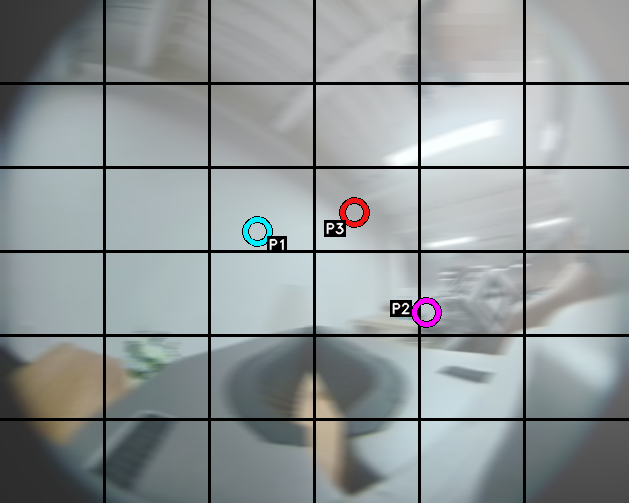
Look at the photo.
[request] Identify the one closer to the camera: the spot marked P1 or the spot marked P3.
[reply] spot marked P1
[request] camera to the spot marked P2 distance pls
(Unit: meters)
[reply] 3.83
